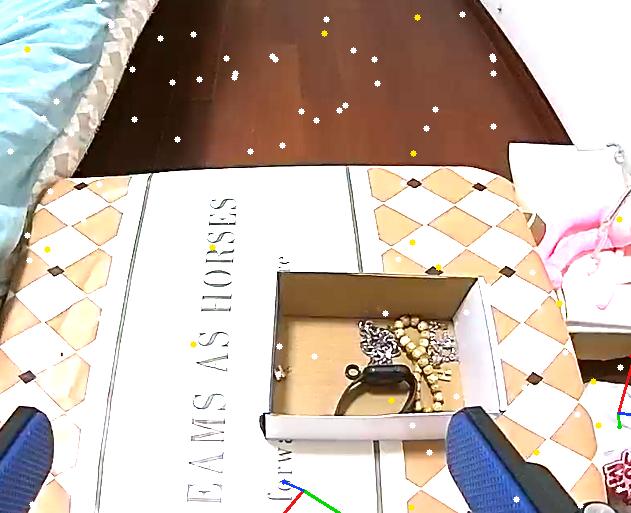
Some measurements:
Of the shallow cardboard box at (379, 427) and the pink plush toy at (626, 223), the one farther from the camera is the pink plush toy.
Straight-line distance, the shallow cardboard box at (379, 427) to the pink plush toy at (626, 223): 75.3 cm.
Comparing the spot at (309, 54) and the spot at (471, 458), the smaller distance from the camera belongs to the spot at (471, 458).
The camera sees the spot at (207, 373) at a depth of 42.0 cm.
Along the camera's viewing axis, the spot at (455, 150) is 130.9 cm out.
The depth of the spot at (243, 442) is 38.6 cm.
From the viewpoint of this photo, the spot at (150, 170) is 117.9 cm away.
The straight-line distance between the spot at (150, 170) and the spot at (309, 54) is 68.7 cm.
